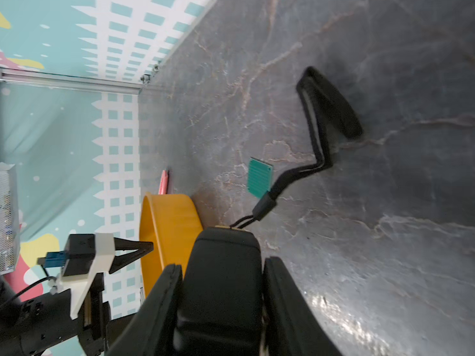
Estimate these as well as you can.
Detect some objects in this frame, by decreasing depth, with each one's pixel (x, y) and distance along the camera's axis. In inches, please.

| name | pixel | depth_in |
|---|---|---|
| yellow bowl | [172, 222] | 10.7 |
| green square chip | [259, 176] | 7.4 |
| black wrist strap | [323, 104] | 5.2 |

